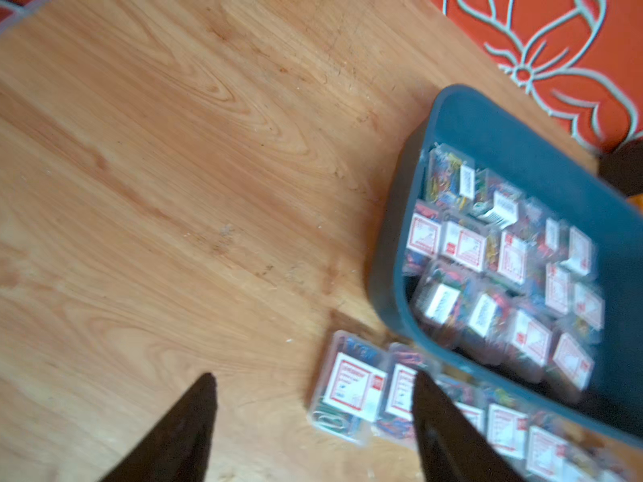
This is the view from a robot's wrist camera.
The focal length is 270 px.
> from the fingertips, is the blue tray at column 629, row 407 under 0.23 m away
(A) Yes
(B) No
B
